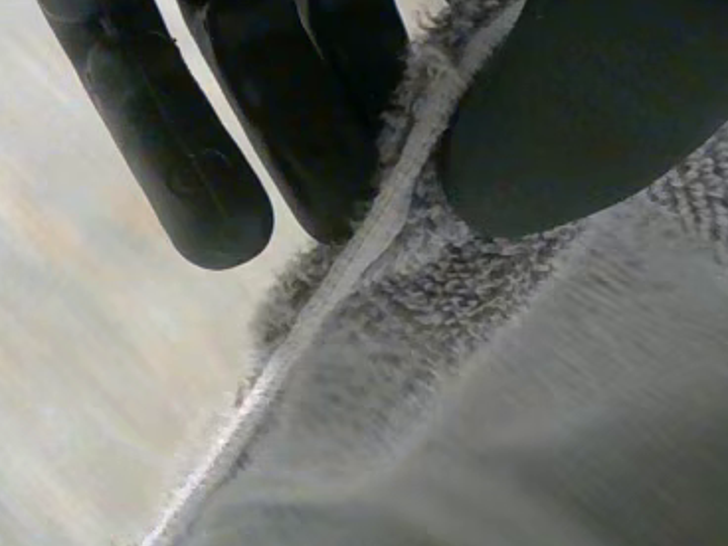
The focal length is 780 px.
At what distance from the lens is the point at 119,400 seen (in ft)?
1.91

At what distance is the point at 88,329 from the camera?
0.58 m

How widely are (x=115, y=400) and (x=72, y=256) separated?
110 mm

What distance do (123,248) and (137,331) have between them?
0.06 meters

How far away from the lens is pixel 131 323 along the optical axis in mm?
575

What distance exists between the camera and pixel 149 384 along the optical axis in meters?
0.58

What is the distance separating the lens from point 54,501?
1.898 ft

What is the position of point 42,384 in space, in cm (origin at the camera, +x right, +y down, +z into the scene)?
(-23.3, 8.1, 58.6)

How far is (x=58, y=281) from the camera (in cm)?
58.3

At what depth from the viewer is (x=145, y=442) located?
58.3 cm

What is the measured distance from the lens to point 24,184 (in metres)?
0.58

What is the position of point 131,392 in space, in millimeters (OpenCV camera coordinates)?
(-168, 87, 582)

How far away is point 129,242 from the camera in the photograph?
1.870ft

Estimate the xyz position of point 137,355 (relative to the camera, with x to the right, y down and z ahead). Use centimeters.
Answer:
(-16.2, 5.9, 57.7)
